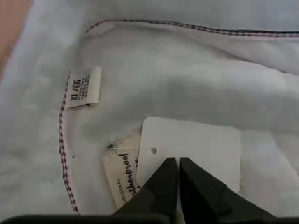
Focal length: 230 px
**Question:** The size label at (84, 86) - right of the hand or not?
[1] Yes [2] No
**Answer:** [2] No

